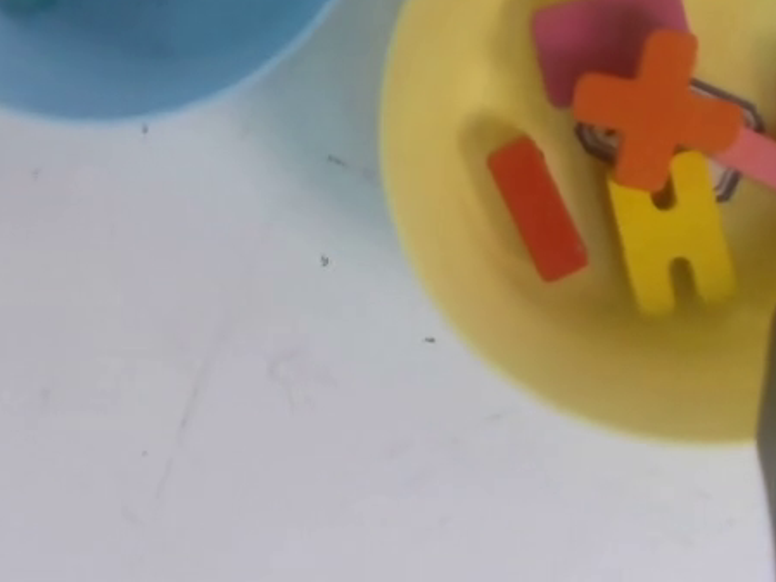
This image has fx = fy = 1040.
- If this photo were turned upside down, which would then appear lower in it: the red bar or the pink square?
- the pink square
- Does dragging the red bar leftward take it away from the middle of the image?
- no
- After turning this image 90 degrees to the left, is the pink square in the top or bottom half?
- top
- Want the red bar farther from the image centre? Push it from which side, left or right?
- left
